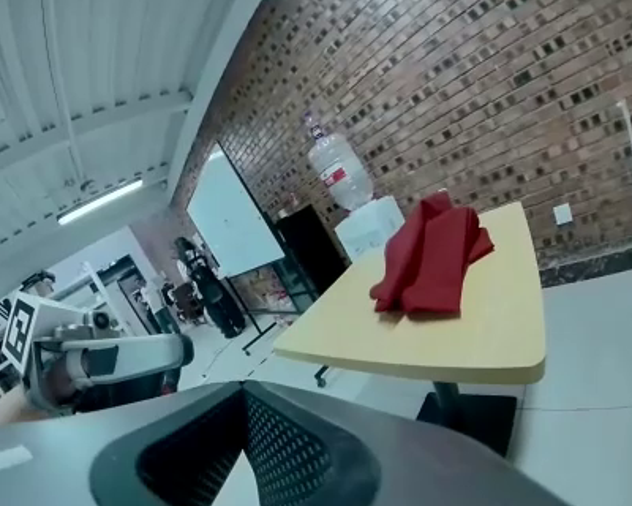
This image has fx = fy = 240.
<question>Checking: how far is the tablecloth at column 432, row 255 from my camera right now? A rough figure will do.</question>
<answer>52 cm</answer>
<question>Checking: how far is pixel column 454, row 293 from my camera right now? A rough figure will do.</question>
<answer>45 cm</answer>
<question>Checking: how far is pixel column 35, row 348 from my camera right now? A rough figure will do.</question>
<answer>10 cm</answer>
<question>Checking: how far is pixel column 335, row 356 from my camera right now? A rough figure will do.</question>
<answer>48 cm</answer>
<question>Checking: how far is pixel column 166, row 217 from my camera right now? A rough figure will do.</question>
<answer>379 cm</answer>
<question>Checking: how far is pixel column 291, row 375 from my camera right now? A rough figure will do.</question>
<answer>174 cm</answer>
